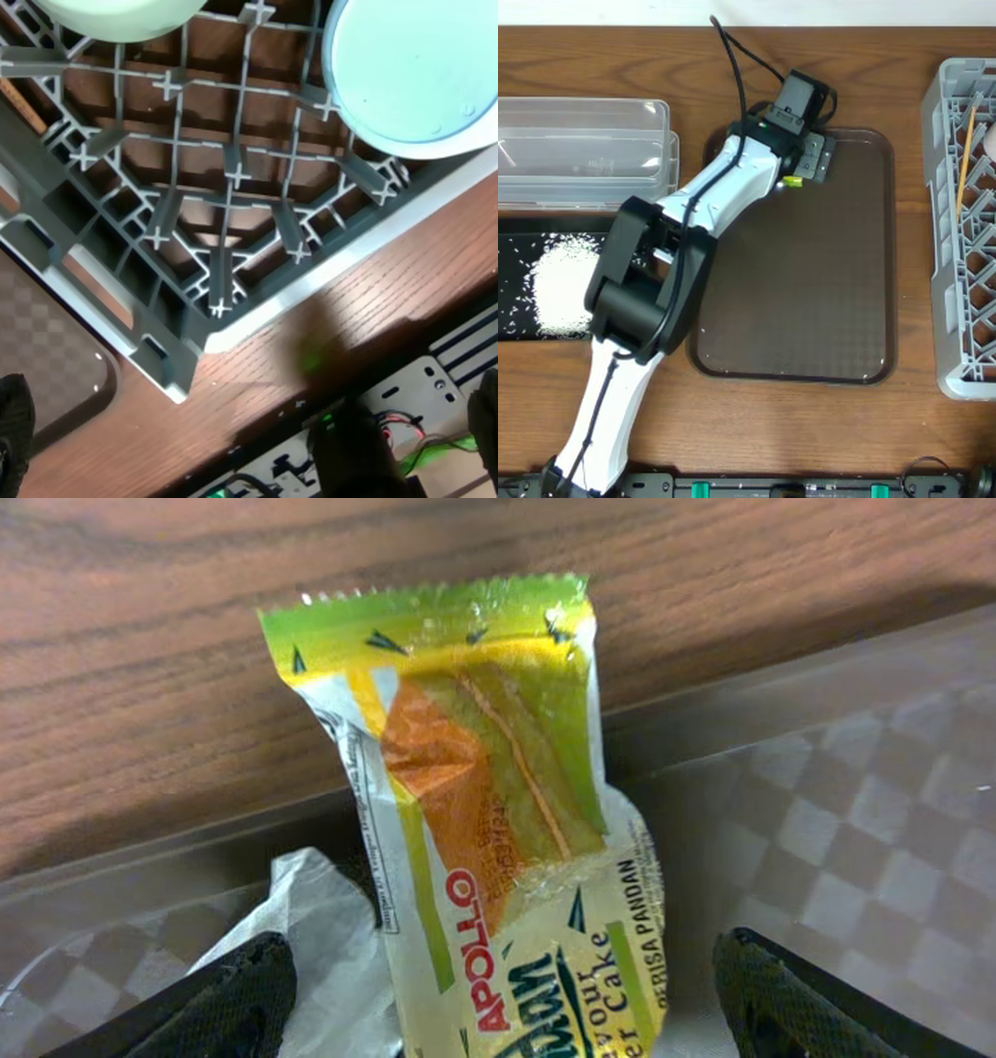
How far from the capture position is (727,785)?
4.57 inches

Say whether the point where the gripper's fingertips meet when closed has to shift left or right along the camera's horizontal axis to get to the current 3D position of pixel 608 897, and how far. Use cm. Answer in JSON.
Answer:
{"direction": "right", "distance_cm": 2.1}

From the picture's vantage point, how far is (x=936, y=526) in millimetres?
125

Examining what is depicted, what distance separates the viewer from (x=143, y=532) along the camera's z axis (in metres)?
0.128

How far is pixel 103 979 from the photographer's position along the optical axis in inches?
4.40

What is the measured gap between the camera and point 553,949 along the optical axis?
91mm

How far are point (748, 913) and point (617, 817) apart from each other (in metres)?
0.045

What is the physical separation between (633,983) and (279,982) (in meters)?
0.064

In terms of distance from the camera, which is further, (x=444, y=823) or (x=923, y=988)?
(x=923, y=988)

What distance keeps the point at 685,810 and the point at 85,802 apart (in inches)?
5.59

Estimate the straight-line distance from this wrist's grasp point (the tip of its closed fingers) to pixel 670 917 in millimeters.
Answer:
43

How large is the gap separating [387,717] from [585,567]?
0.236 feet

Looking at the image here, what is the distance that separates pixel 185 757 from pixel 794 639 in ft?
0.493

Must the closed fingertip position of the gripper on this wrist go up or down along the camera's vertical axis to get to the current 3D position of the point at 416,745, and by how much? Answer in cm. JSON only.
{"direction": "up", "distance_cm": 3.9}

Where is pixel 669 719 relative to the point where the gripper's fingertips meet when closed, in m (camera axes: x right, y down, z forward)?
(0.039, -0.047, 0.022)

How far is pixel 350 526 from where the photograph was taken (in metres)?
0.127

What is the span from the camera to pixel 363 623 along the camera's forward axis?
80 mm

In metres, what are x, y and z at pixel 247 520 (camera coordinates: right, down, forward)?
(-0.065, -0.066, 0.128)

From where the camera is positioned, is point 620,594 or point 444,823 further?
point 620,594

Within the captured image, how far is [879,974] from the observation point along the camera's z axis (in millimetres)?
111

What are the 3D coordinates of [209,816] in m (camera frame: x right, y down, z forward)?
(-0.069, 0.009, 0.119)

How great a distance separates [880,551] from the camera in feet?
0.407

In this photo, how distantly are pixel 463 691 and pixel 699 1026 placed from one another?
8.9 centimetres

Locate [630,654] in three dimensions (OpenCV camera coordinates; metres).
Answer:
(0.031, -0.030, 0.122)

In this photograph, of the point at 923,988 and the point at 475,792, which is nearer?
the point at 475,792
